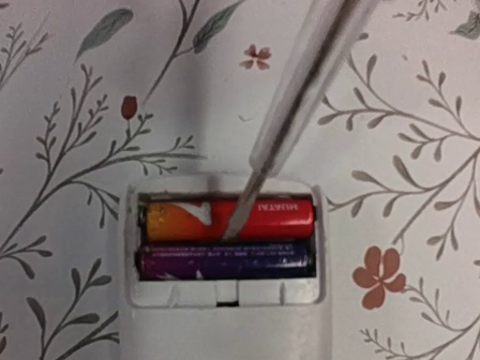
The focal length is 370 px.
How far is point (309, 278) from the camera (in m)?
0.089
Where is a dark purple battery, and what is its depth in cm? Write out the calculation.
Location: (278, 259)
Endpoints: (137, 263), (311, 260)
Span in pixels = √((311 − 137)² + (263 − 260)²) = 174 px
True span ≈ 4.3 cm
Depth = focal length × true span ÷ span in pixels = 370 × 4.3 ÷ 174 = 9.1 cm
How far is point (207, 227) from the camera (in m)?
0.090
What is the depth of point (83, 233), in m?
0.103
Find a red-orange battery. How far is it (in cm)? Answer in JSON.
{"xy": [173, 222], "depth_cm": 9.0}
